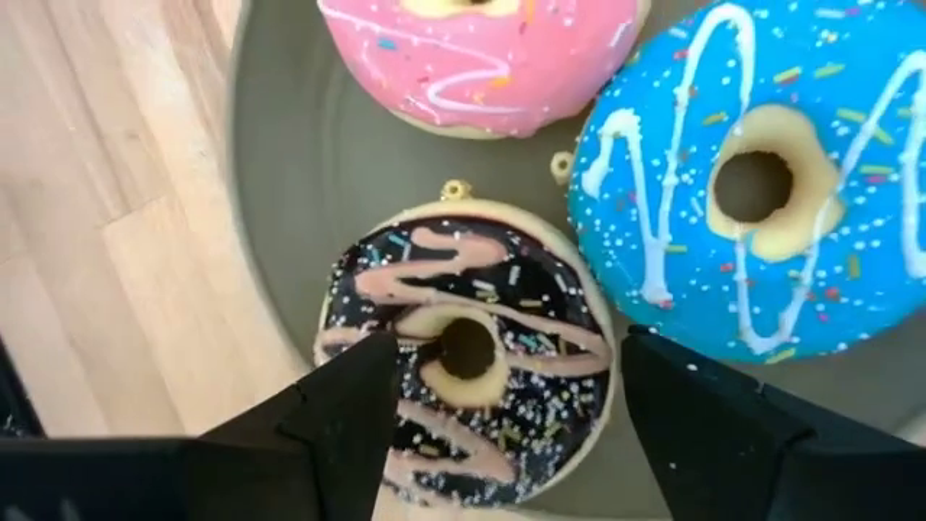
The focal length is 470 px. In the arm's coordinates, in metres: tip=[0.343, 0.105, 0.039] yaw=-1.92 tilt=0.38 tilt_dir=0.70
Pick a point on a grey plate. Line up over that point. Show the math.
Grey plate: pixel (282, 217)
Going straight down, the gripper lands at: (513, 338)
Offset right in the picture ≈ -0.079 m
Offset up in the picture ≈ 0.026 m
Picture right, in the arm's axes = (cos(yaw), sin(yaw)) = (cos(-1.92), sin(-1.92)) = (-0.342, -0.940)
Picture up, in the arm's axes = (-sin(yaw), cos(yaw)) = (0.940, -0.342)
Move = offset right × picture right + offset up × picture up = -0.079 × (-0.342, -0.940) + 0.026 × (0.940, -0.342) = (0.051, 0.065) m
Goal = tip + move = (0.343, 0.105) + (0.051, 0.065) = (0.394, 0.170) m
Length of the move = √(0.051² + 0.065²) = 0.083 m
Lined up before moving (within 0.02 m)? 0.083 ≥ 0.02, so no
